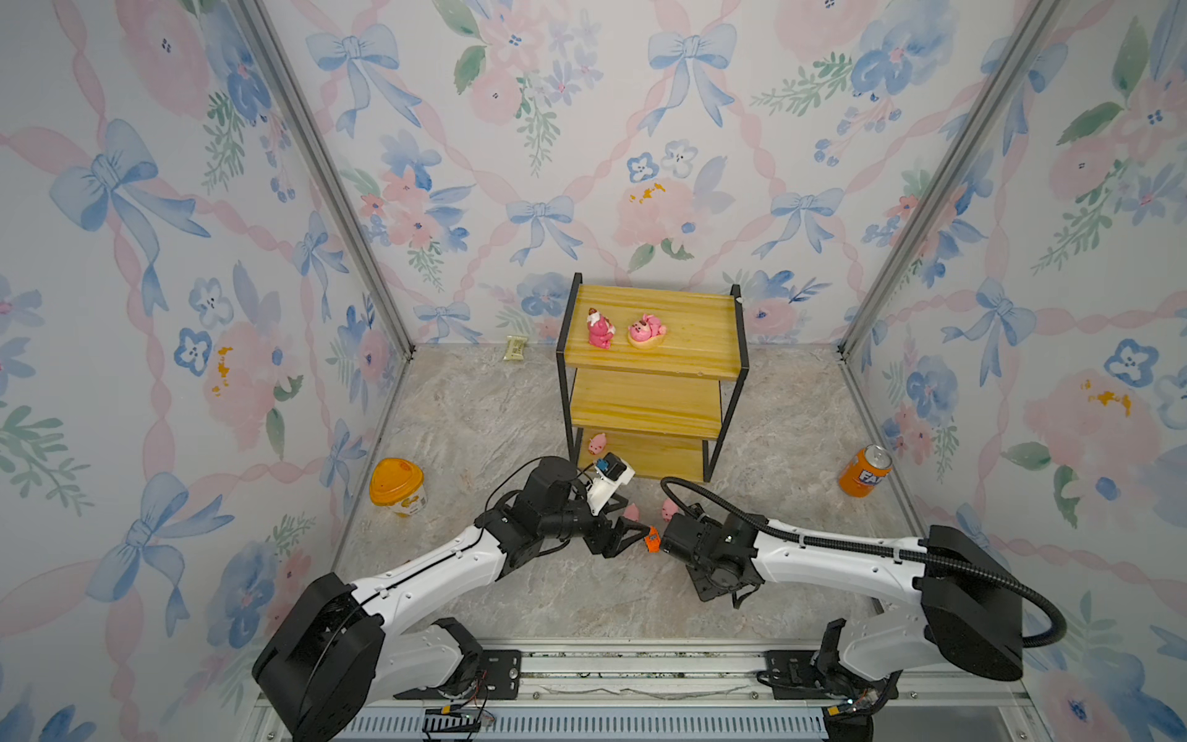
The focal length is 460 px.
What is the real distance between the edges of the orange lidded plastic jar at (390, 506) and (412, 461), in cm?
8.9
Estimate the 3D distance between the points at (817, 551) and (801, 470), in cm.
51.8
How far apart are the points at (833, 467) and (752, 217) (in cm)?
56.7
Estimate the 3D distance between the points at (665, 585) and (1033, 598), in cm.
54.3
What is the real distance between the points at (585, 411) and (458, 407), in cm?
38.8
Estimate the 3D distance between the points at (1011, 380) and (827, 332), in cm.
49.1
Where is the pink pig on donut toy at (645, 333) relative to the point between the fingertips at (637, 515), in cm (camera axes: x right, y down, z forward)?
0.8, -30.2, -5.5
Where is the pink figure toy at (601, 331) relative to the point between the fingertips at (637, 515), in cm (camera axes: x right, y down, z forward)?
-6.1, -30.4, -6.7
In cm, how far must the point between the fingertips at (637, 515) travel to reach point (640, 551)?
14.5
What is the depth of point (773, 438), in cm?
105.2
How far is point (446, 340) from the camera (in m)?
1.250
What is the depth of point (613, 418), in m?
0.869
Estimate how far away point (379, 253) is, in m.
1.040
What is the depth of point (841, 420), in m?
1.078
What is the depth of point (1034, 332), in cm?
72.7
